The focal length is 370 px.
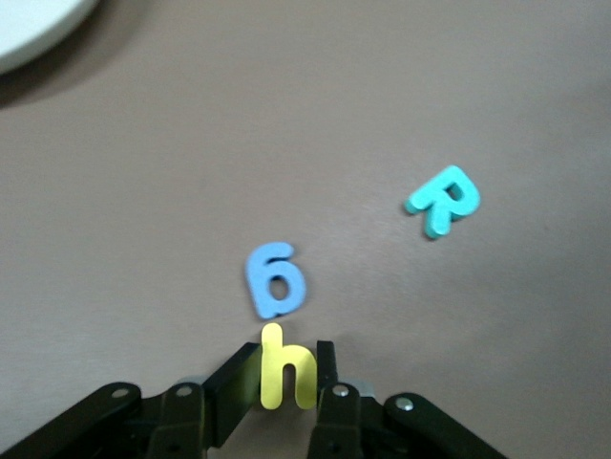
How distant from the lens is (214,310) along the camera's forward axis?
16.9 cm

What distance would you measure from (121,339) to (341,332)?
0.323ft

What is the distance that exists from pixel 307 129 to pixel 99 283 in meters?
0.13

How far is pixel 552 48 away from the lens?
0.739ft

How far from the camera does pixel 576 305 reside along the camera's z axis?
0.603 ft

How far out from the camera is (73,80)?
0.634ft

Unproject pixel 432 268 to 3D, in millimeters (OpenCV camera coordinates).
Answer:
(62, 17, 183)

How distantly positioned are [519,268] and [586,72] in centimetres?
13.5

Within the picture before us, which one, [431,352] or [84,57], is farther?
[84,57]

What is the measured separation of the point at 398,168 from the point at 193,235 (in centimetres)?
11.0

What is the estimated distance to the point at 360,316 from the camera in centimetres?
17.4

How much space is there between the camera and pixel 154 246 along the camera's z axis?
17.5 centimetres

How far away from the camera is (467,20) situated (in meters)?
0.23

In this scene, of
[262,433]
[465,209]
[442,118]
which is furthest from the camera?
[442,118]

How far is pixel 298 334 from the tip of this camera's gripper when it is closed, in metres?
0.02

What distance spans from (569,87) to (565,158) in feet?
0.16

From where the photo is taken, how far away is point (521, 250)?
190 millimetres

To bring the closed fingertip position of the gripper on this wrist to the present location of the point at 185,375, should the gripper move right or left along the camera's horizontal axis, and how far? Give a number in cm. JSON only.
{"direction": "left", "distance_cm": 4.3}

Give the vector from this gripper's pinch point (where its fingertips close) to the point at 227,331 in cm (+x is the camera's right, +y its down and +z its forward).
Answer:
(-2.6, -1.8, 0.3)

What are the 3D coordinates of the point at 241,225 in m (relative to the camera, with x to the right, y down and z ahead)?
(-0.033, -0.004, 0.181)

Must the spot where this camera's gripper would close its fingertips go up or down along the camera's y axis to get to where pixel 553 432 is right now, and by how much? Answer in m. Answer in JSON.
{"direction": "down", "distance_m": 0.028}

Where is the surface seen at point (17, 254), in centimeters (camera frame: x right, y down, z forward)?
(-13.4, 1.0, 16.8)

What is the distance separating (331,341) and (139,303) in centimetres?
8.8

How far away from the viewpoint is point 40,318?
0.16 metres

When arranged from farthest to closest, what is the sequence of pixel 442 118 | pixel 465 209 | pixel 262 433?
1. pixel 442 118
2. pixel 465 209
3. pixel 262 433

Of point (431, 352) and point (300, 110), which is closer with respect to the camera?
point (431, 352)
